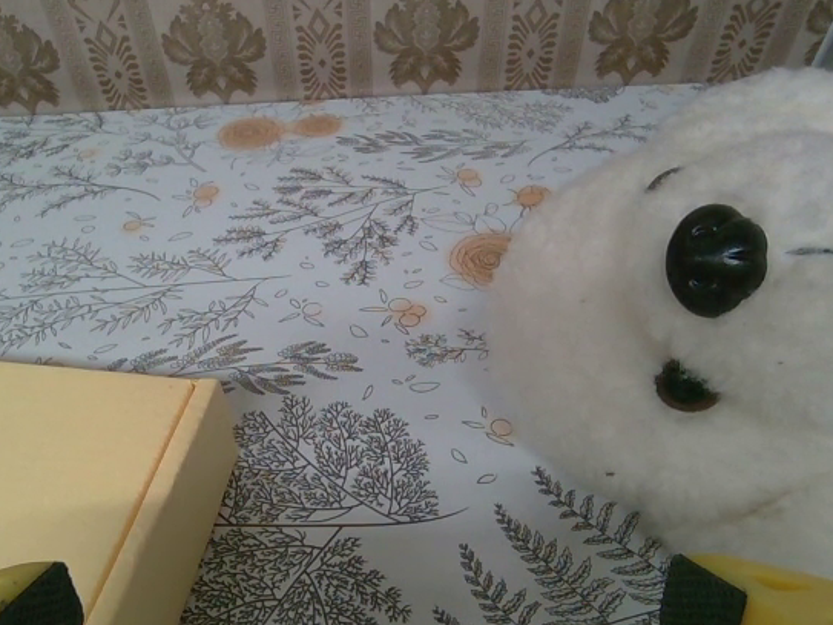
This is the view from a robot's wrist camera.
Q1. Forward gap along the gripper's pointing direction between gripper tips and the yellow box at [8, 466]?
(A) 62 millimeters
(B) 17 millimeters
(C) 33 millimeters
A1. (A) 62 millimeters

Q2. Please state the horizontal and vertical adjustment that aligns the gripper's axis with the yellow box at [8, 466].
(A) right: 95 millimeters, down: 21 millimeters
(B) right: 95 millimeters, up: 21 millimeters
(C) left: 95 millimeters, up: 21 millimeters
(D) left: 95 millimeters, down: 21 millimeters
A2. (D) left: 95 millimeters, down: 21 millimeters

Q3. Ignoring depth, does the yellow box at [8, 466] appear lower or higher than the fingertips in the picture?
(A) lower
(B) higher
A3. (B) higher

